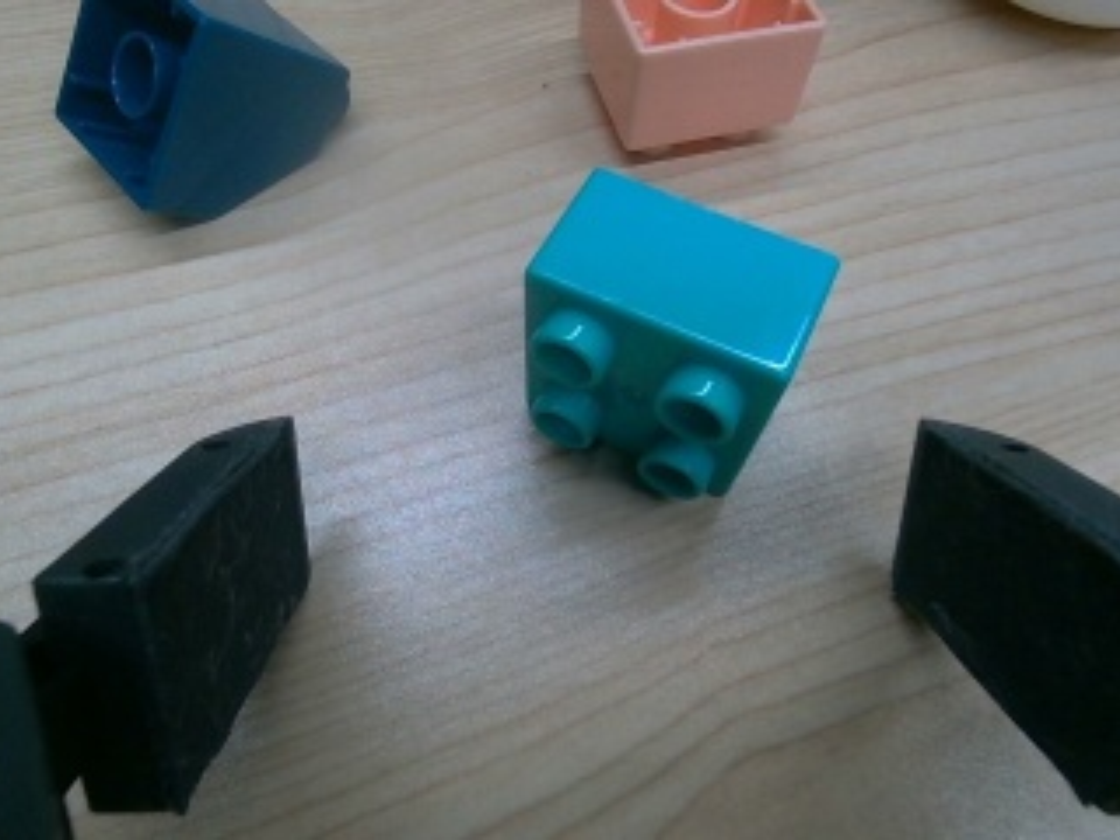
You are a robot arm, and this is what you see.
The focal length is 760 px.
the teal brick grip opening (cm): 3.1
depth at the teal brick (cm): 8.5
